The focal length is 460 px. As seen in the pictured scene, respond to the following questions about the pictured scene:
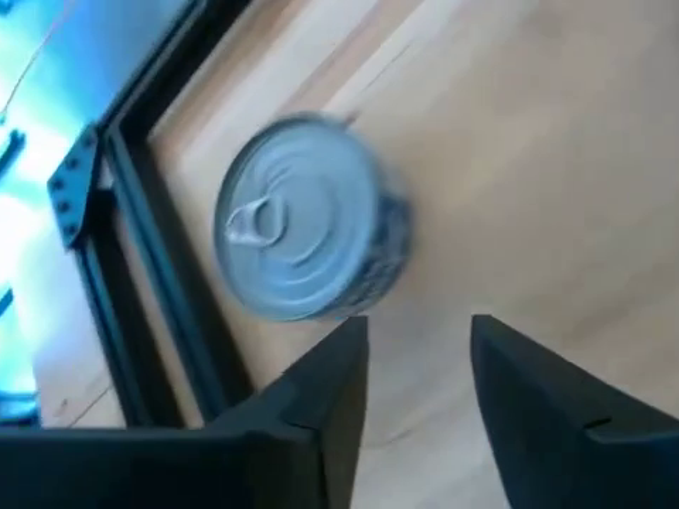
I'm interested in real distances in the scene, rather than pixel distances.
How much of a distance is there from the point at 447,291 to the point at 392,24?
0.416ft

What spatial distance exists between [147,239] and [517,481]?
232 mm

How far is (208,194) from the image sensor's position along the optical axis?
0.882 ft

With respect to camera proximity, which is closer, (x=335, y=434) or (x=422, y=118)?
(x=335, y=434)

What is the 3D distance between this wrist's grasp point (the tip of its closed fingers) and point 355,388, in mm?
31

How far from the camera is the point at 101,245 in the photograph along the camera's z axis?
0.943 feet

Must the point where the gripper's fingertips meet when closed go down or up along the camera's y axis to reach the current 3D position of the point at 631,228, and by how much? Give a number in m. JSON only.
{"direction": "up", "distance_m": 0.029}

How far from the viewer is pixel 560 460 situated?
62 millimetres

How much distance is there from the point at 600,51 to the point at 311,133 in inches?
4.41

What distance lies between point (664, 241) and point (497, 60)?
0.09 m

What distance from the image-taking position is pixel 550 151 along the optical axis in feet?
0.54

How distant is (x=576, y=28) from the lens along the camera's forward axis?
163mm

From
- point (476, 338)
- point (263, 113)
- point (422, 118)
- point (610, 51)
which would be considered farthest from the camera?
point (263, 113)

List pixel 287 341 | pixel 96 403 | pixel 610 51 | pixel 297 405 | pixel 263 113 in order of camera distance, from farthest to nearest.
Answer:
1. pixel 96 403
2. pixel 263 113
3. pixel 287 341
4. pixel 610 51
5. pixel 297 405

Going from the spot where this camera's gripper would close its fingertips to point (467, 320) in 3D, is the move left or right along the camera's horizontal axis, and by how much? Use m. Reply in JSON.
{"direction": "right", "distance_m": 0.029}

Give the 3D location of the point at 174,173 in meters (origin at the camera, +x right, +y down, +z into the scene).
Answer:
(-0.099, -0.049, 0.289)

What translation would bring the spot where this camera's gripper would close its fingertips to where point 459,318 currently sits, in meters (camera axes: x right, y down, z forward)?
(0.026, 0.005, 0.067)

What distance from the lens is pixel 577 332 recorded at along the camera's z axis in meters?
0.15

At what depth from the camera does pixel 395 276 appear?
7.58 inches

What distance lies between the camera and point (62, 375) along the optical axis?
12.24 inches

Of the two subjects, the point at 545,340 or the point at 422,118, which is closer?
the point at 545,340

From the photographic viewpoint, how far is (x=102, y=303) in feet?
0.90

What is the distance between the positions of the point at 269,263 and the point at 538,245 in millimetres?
105

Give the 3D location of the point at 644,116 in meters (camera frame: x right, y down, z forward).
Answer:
(0.104, -0.047, 0.147)

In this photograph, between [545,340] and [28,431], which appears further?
[545,340]

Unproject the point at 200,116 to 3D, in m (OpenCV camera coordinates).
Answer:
(-0.082, -0.082, 0.282)

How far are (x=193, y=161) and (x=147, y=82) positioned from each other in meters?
0.06
